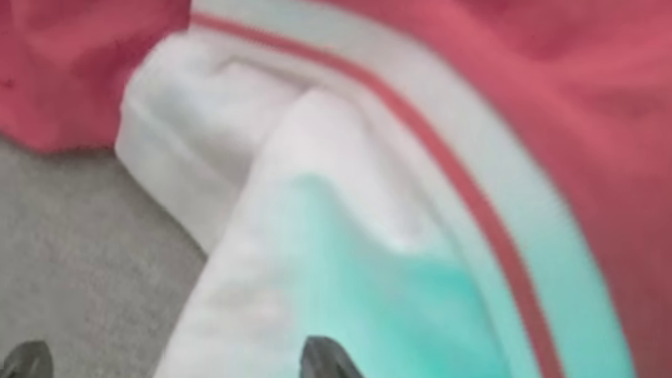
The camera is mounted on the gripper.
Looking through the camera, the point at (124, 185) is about 16.6 cm away.
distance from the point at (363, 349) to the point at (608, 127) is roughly 5.4 cm
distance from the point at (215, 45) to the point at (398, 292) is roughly 8.3 cm
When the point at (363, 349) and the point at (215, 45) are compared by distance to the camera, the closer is the point at (363, 349).
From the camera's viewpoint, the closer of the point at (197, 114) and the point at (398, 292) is the point at (398, 292).
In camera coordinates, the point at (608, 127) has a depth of 11.8 cm.
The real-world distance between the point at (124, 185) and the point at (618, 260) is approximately 11.6 cm.
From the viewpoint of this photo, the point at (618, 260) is 10.9 cm away.
